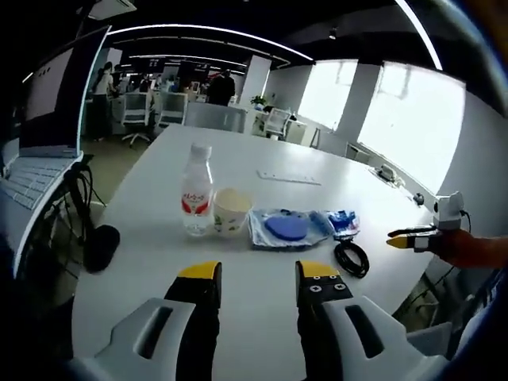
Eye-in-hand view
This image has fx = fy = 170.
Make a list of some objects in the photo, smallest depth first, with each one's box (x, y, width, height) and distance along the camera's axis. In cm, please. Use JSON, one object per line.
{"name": "clear plastic water bottle", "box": [181, 144, 32, 93], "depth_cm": 24.5}
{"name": "coiled black cable", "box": [333, 240, 37, 39], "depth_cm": 29.8}
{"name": "white paper cup", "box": [214, 188, 38, 49], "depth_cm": 30.1}
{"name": "blue oval object", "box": [264, 216, 45, 25], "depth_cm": 37.5}
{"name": "blue plastic packet", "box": [327, 210, 33, 30], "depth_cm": 44.4}
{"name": "office chair", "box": [184, 102, 63, 31], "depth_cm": 101.5}
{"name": "office chair", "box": [317, 131, 31, 26], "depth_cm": 162.2}
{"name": "office chair", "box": [122, 93, 29, 55], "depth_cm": 188.8}
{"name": "office chair", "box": [157, 92, 30, 37], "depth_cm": 211.0}
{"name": "office chair", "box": [264, 108, 27, 30], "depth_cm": 330.6}
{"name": "green potted plant", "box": [250, 95, 17, 15], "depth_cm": 343.1}

